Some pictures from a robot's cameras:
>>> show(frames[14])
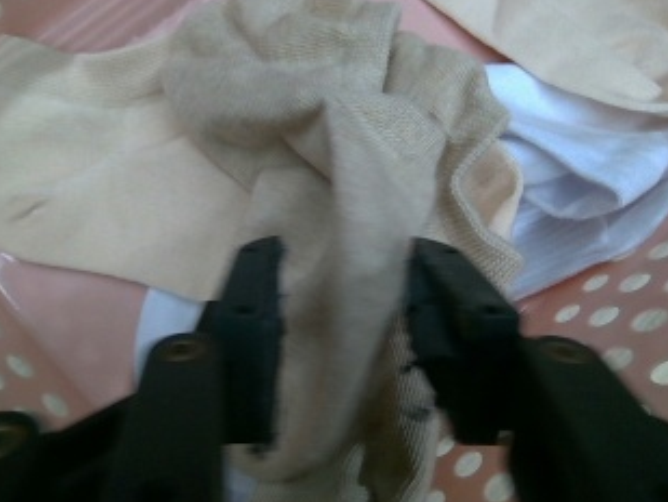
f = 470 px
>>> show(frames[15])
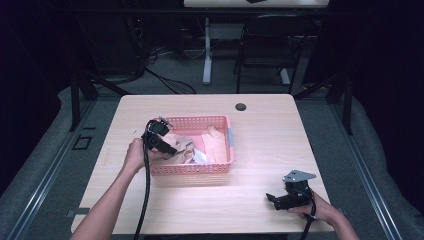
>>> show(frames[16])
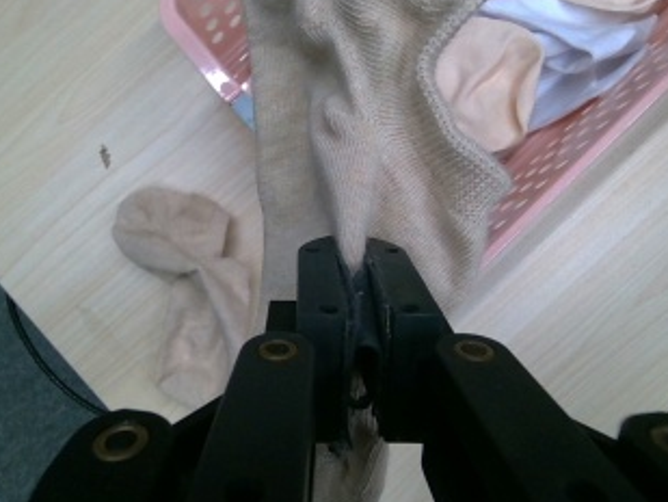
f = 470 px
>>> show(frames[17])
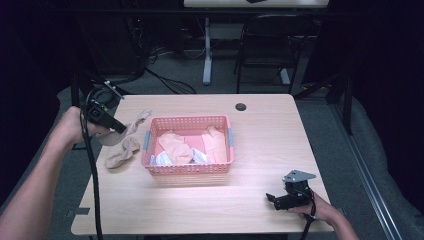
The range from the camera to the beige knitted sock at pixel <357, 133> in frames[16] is 0.117 m.
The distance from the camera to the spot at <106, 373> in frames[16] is 0.308 m.
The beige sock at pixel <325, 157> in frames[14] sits 0.114 m from the camera.
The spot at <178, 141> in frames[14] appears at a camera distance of 0.156 m.
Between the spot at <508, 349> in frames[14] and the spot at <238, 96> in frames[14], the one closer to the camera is the spot at <508, 349> in frames[14].
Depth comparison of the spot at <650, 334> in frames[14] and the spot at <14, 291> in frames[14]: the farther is the spot at <14, 291> in frames[14].
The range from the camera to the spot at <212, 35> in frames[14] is 0.145 m.
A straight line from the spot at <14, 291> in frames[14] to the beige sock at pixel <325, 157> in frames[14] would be 0.114 m long.
